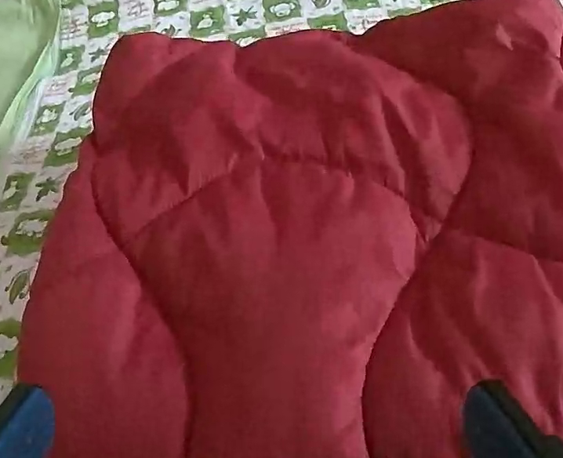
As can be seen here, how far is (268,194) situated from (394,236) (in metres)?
0.06

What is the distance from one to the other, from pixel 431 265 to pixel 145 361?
0.12 meters

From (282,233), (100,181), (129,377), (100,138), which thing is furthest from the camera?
(100,138)

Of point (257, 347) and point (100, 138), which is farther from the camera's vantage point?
point (100, 138)

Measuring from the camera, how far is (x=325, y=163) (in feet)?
0.69

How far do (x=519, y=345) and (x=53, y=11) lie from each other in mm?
564

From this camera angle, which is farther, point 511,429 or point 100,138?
point 100,138

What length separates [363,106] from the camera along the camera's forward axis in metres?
0.23

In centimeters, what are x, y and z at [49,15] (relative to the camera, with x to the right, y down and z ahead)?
(-26.9, -25.5, 48.3)

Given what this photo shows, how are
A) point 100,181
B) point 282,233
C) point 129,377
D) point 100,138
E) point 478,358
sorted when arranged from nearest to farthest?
point 478,358 → point 129,377 → point 282,233 → point 100,181 → point 100,138

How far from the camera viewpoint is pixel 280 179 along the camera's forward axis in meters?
0.21

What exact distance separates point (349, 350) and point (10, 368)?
0.738 feet

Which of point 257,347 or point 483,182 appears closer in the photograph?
point 257,347

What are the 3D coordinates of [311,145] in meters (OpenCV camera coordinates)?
(0.014, -0.038, 0.218)

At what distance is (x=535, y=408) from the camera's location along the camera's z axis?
137 mm

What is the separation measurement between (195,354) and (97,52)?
42.4 cm

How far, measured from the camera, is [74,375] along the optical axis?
0.570 ft

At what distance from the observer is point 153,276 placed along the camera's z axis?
19.6cm

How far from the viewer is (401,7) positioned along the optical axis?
1.474 ft

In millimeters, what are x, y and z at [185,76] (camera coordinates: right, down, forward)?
(-53, -86, 259)

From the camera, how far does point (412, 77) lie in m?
0.25

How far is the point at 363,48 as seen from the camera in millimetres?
279

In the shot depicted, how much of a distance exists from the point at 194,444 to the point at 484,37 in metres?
0.25
